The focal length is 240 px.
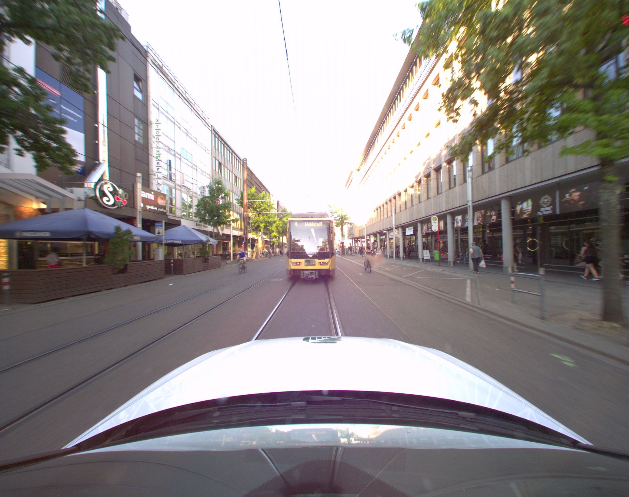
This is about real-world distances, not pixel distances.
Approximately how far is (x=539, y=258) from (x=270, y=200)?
30202mm

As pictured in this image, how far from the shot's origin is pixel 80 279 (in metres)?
8.23

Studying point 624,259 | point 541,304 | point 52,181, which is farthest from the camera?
point 52,181

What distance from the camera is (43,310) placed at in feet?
20.6

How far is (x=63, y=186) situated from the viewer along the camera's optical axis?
41.4ft

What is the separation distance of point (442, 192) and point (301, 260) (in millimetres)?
13104

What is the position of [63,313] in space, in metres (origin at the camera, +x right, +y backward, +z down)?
(-6.40, -5.91, 1.66)

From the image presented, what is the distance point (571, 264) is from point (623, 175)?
5003 millimetres

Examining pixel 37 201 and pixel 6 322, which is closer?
pixel 6 322

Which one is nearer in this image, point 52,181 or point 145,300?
point 145,300

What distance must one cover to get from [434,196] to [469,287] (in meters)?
11.6

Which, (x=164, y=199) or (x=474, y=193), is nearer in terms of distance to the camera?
(x=474, y=193)

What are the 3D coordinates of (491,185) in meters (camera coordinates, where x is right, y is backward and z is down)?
(9.13, -12.49, -3.23)

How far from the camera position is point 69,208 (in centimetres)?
1129

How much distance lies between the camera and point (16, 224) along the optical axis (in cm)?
1051

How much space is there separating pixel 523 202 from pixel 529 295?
5.96 metres

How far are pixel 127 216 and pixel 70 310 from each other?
9.32 m

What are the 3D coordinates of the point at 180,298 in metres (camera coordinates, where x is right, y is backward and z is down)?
(-4.58, -7.78, 1.69)

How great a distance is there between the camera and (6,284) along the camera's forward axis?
640cm

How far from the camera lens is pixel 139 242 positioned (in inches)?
499

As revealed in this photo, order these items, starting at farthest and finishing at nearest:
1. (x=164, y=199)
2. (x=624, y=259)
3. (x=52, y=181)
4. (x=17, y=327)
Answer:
(x=164, y=199) > (x=52, y=181) > (x=624, y=259) > (x=17, y=327)

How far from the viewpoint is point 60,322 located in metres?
5.28

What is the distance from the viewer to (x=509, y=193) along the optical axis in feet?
37.2
